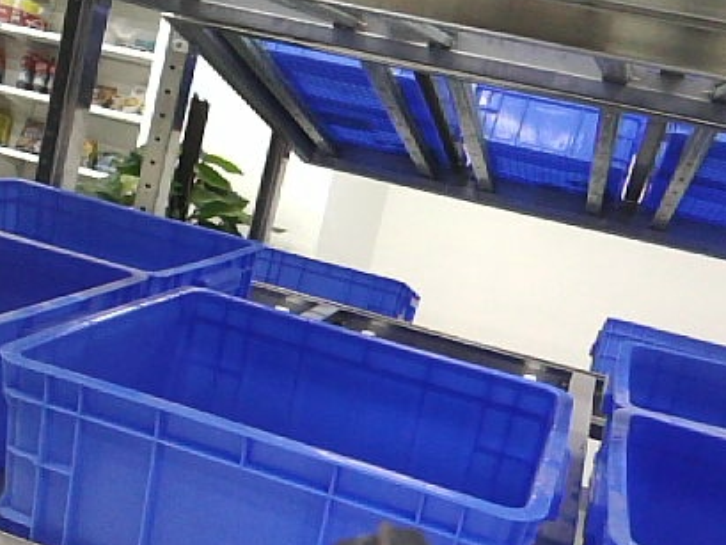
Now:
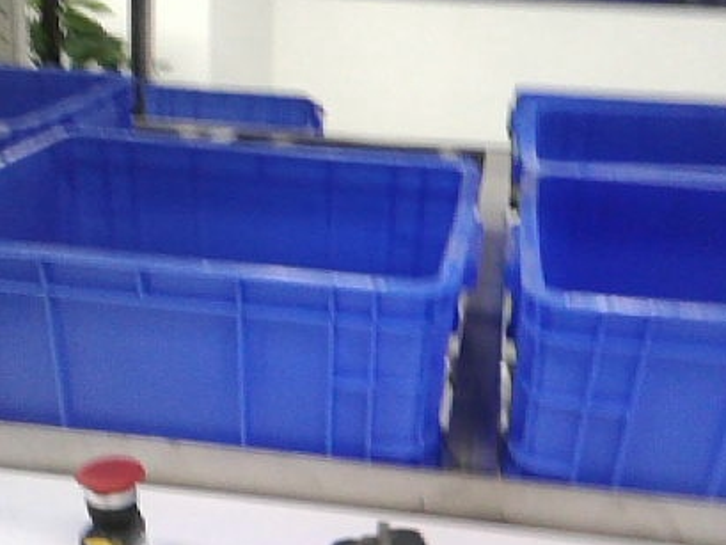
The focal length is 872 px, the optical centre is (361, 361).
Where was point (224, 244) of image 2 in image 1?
[315, 419]
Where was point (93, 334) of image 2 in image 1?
[186, 490]
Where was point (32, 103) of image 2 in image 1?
[169, 253]
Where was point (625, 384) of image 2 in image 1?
out of view
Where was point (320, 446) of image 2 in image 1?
out of view
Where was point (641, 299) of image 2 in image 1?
out of view
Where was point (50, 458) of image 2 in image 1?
out of view
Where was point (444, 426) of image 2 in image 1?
out of view
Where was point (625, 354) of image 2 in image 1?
out of view
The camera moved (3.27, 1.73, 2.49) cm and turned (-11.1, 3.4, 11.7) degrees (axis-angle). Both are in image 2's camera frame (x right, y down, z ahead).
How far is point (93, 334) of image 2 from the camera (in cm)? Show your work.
In image 1: (186, 490)
Lens distortion: small
Corrected for the turn = (186, 490) rotated by (11.1, -3.4, -11.7) degrees = (147, 360)
Disparity in x = 147 − 93 = 54 px
Pixels from centre = 147 − 361 = -214 px
Depth = (focal length × move right − pixels from centre × move ahead) ÷ disparity = (872 × 3.27 − (-214) × 2.49) ÷ 54 = (2851.44 − (-532.86)) ÷ 54 = 3384.3 ÷ 54 = 62.7 cm
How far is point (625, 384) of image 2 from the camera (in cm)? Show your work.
In image 1: out of view, so can't triangulate
Depth by eye ≈ 57.5 cm
